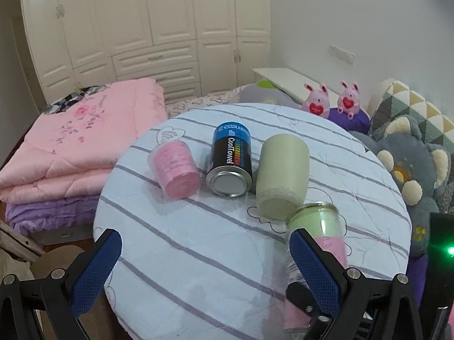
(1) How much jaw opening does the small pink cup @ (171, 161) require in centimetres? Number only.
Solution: 5.7
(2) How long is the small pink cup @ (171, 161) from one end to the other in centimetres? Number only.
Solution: 8.5
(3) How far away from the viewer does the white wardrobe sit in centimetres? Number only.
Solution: 144.3
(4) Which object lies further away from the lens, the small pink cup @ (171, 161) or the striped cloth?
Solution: small pink cup
